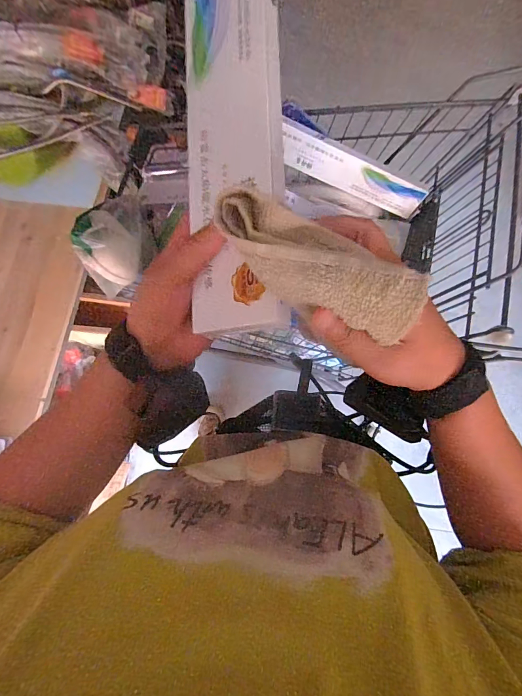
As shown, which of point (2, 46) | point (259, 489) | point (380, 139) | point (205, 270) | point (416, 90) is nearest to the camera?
point (259, 489)

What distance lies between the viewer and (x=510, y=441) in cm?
25.8

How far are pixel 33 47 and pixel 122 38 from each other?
25.2 centimetres

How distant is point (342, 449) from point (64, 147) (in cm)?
114.4

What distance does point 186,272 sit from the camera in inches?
10.91

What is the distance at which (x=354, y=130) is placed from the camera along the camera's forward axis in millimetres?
762

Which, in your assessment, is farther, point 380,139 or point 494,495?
point 380,139

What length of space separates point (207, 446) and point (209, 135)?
0.282 metres

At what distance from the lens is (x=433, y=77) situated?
67.4 cm

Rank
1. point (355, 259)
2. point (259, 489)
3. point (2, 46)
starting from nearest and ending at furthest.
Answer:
point (355, 259), point (259, 489), point (2, 46)

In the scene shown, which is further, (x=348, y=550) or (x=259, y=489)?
(x=259, y=489)

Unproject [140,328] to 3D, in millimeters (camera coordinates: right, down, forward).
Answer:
(-89, -13, 286)

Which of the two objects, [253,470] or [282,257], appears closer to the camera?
[282,257]

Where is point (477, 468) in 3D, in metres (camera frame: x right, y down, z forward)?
(0.165, 0.092, 0.262)

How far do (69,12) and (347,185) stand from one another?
3.434 feet

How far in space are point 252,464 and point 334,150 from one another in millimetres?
650

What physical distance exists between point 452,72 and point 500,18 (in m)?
0.087

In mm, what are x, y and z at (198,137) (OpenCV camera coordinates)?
(-45, -155, 293)

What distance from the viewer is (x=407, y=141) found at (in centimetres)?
76.5

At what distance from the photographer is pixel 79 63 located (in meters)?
1.130

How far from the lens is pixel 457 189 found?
0.679 m

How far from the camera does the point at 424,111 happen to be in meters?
0.710

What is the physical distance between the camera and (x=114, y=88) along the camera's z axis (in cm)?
111.7
